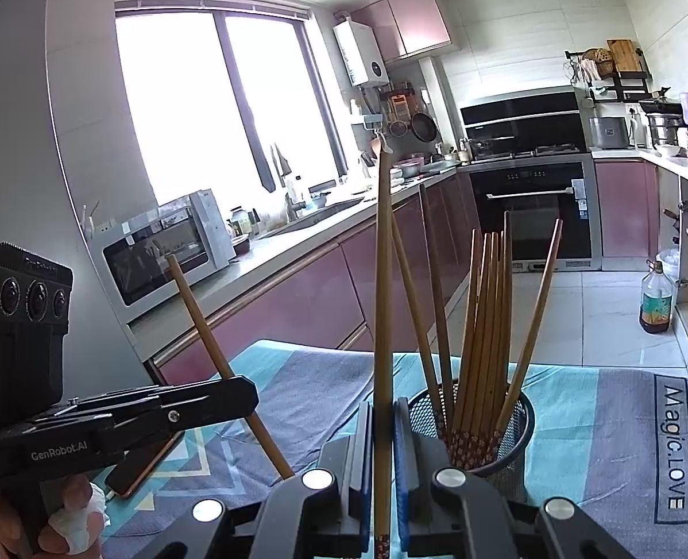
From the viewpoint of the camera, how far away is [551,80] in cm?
199.0

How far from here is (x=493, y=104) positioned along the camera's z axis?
2.249m

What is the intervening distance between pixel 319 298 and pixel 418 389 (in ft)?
2.419

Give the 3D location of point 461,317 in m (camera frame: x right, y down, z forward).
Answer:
(0.679, 0.212, 1.957)

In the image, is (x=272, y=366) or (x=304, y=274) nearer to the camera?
(x=272, y=366)

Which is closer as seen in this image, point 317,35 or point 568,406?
point 568,406

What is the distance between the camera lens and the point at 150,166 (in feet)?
4.299

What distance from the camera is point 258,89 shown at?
183.4 cm

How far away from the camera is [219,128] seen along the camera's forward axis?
1621mm

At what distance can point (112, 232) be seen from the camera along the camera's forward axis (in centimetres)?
76.3

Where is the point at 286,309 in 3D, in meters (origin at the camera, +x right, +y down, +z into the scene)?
(-0.161, 0.082, 0.970)

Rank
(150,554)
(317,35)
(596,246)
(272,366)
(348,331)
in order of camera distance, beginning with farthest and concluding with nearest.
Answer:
(317,35) > (596,246) > (348,331) > (272,366) > (150,554)

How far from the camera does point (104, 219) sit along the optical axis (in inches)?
40.80

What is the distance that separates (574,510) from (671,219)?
2.025 m

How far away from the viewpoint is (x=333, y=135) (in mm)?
2345

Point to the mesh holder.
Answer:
[516,445]

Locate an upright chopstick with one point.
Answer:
[382,296]

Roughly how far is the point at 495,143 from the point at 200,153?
1861 mm

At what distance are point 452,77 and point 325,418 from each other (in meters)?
2.865
